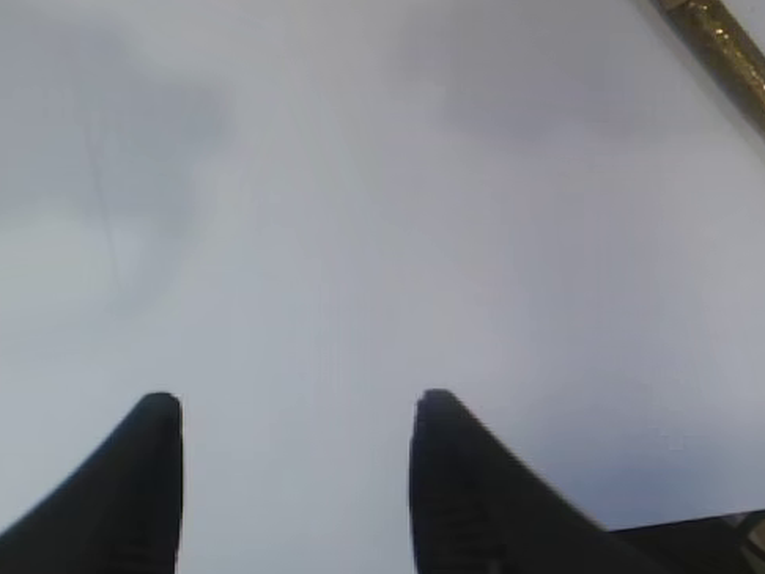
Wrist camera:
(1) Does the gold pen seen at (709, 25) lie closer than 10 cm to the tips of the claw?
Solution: no
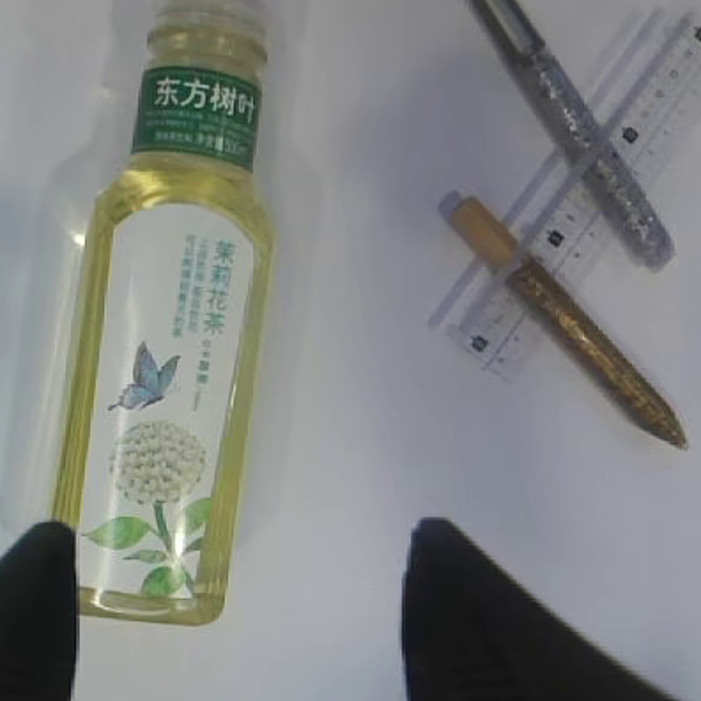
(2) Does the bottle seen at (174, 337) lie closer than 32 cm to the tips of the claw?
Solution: yes
